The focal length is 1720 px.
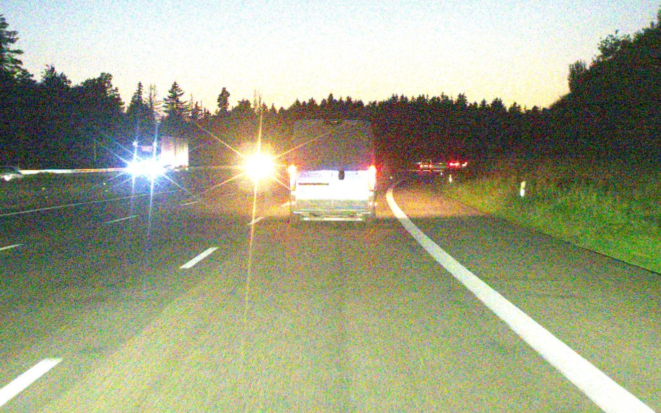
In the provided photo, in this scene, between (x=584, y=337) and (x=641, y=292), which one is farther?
(x=641, y=292)

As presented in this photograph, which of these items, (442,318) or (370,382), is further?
(442,318)

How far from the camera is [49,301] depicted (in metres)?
18.5

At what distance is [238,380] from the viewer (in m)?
12.2

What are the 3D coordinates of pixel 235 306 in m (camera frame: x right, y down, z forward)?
(-1.00, 1.06, 18.21)

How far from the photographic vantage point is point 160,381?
39.4 feet

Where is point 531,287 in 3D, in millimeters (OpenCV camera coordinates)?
(2518, 1004, 21507)

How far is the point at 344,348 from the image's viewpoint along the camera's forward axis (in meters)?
14.4

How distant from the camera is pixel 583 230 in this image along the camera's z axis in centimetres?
3677

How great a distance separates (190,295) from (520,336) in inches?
210

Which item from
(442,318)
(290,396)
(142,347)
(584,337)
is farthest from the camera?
(442,318)

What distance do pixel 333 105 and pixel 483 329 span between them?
2226 cm

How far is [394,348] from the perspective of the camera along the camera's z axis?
1440cm

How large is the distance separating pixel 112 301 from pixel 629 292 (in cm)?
623

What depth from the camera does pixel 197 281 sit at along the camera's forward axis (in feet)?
71.4

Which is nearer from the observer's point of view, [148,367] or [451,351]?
[148,367]

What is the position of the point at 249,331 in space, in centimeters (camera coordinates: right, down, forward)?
(-74, 112, 1556)

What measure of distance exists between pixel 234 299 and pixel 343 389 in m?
7.32

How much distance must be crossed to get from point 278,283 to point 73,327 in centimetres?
612

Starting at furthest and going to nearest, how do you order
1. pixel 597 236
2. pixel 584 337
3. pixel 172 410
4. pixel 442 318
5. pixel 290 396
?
pixel 597 236
pixel 442 318
pixel 584 337
pixel 290 396
pixel 172 410

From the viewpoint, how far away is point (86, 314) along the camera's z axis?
55.8 feet

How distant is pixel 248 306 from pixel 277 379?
6.09 meters

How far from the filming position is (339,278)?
2293 centimetres
